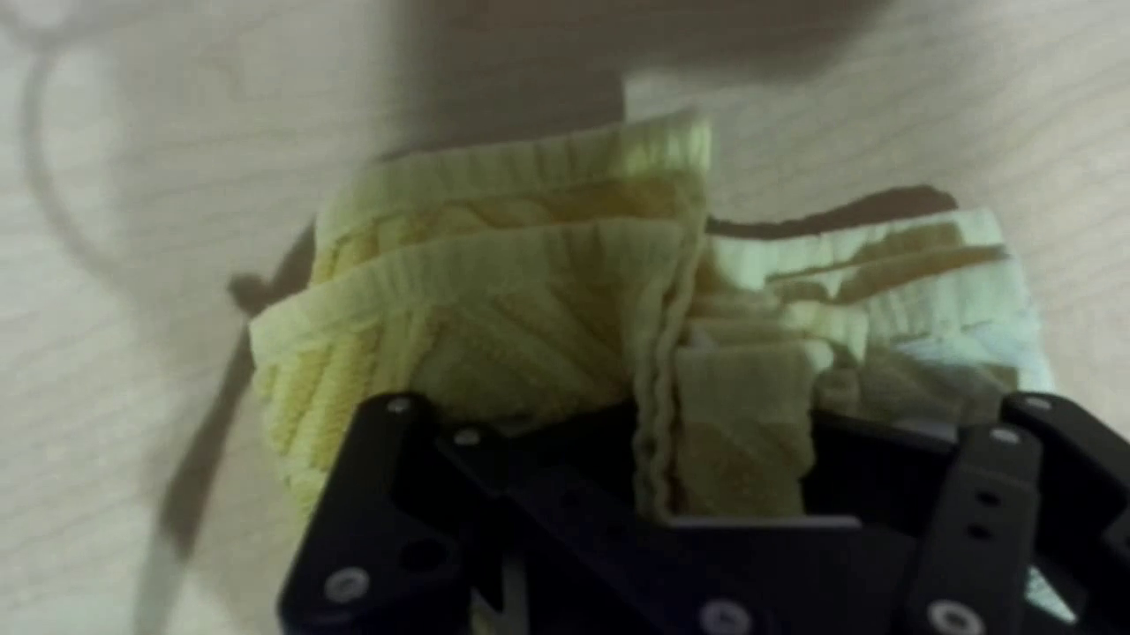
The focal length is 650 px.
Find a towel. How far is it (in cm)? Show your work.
Location: (527, 292)
Opposite edges: (251, 334), (1031, 303)
Apparent size = √((1031 − 251)² + (334 − 303)²) = 781 px
Physical size ≈ 17.0 cm
Depth = focal length × physical size ÷ apparent size = 650 × 17.0 ÷ 781 = 14.1 cm
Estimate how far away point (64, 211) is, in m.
0.176
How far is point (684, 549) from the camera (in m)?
0.079
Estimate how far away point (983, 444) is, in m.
0.106
